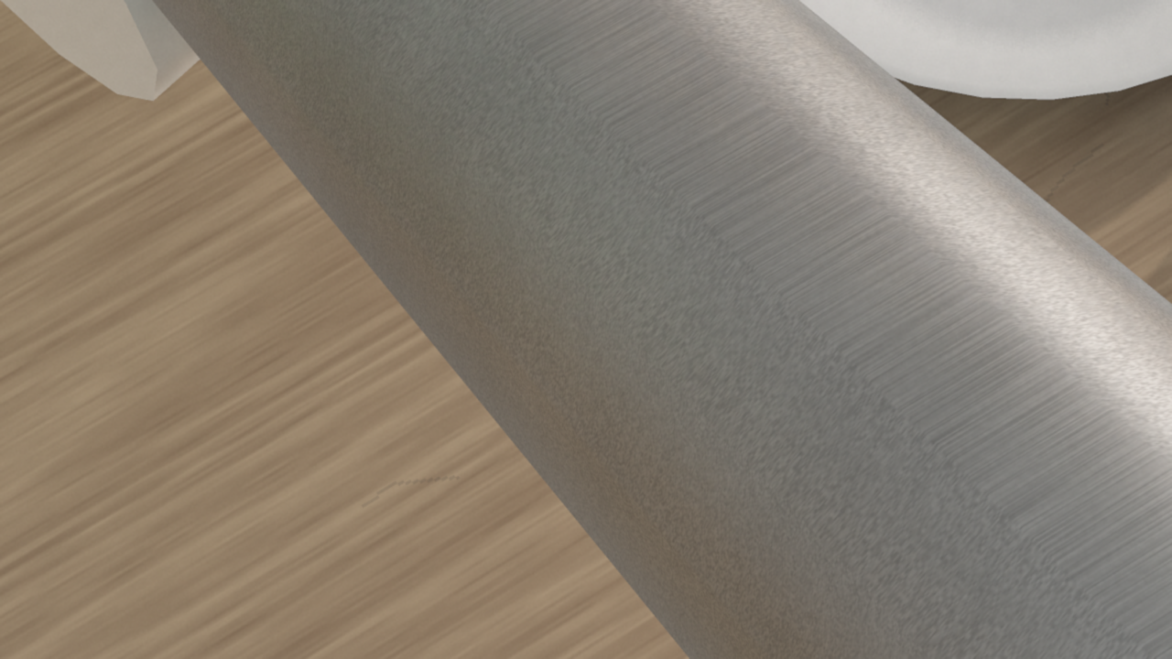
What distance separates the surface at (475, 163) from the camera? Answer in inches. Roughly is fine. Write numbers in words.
Fourteen inches
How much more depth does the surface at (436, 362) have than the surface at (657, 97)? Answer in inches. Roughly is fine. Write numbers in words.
Twelve inches
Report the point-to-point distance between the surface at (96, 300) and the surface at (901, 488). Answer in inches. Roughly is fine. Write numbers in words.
Sixteen inches
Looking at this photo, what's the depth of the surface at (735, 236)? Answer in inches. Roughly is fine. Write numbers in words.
Thirteen inches
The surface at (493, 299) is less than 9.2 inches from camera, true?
No
